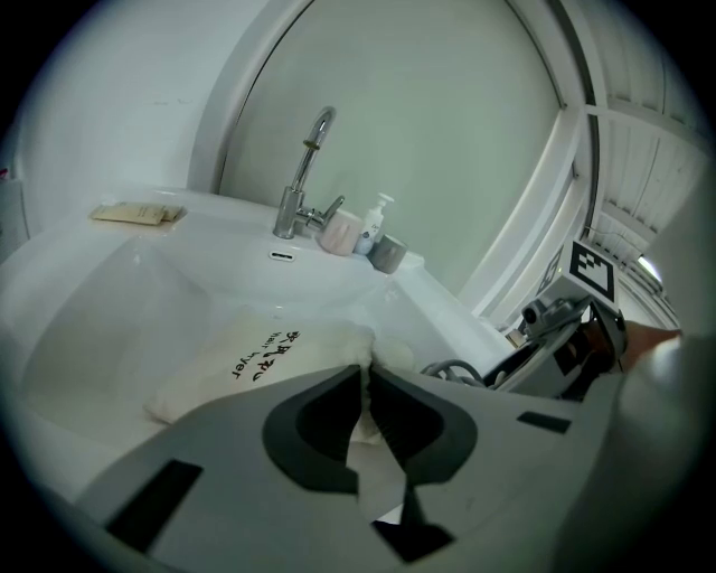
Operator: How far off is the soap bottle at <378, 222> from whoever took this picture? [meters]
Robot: 0.416
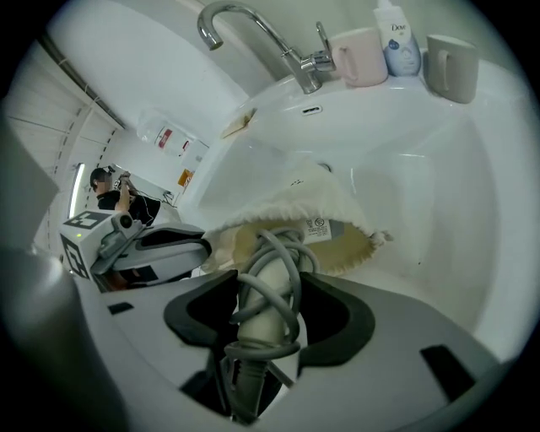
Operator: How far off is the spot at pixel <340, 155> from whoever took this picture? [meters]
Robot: 0.276
